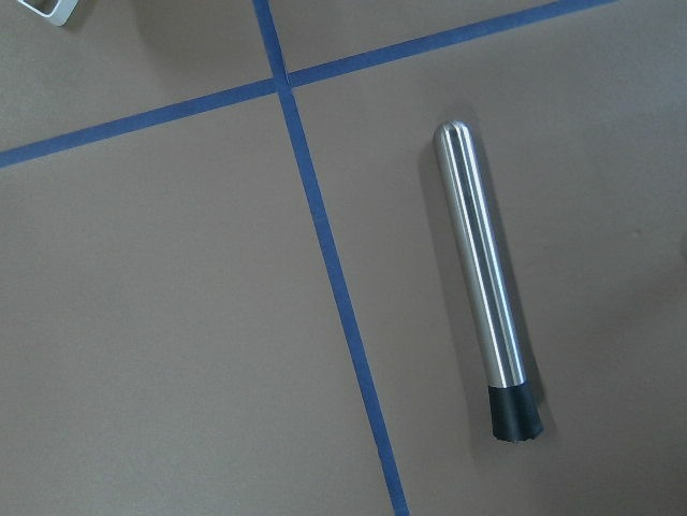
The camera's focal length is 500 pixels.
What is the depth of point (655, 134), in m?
0.338
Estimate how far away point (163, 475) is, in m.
0.340
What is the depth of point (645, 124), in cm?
33.7
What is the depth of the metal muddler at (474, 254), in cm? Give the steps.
True size ≈ 21.1 cm
Edges: (443, 124), (520, 440)
Size in the image = √((520 - 443)² + (440 - 124)²) = 325 px
Distance = focal length × true size / size in the image = 500 × 21.1 / 325 = 32.5 cm
